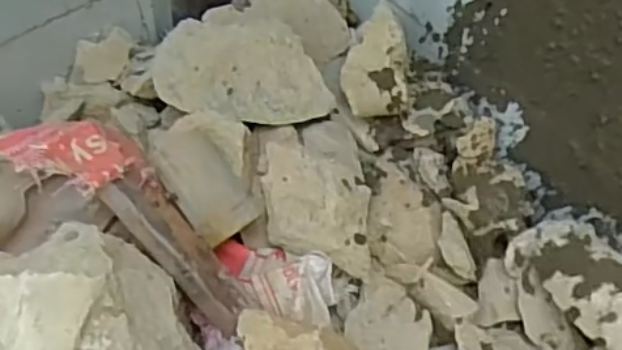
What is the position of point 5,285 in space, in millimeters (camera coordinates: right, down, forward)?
(-248, 90, 622)

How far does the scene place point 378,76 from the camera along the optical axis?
776 millimetres

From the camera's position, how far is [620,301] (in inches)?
27.78

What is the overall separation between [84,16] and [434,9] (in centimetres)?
39.7

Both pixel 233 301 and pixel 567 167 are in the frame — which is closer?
pixel 233 301

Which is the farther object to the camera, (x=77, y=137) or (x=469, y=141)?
(x=469, y=141)

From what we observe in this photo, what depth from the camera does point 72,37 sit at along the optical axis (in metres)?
0.869

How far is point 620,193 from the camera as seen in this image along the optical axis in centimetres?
80.3

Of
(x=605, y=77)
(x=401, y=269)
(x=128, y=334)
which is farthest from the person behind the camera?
(x=401, y=269)

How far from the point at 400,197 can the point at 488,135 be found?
0.404 feet

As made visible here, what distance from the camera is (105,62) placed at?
2.892ft

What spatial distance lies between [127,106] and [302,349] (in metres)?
0.381

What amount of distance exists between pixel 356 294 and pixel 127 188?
26.3cm

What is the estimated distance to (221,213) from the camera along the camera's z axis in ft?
2.363

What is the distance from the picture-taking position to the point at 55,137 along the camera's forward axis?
0.737 meters

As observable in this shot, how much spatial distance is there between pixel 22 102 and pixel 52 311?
38.1cm

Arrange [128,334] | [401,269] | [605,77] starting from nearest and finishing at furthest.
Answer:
[128,334]
[605,77]
[401,269]

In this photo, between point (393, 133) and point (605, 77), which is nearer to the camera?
point (605, 77)

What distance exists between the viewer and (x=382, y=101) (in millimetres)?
788

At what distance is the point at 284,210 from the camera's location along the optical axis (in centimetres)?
78.3

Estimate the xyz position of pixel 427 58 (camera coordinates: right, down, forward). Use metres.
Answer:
(0.137, -0.137, 0.901)

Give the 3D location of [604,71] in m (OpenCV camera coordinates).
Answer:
(0.275, -0.098, 0.730)

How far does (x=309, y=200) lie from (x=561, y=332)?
276mm
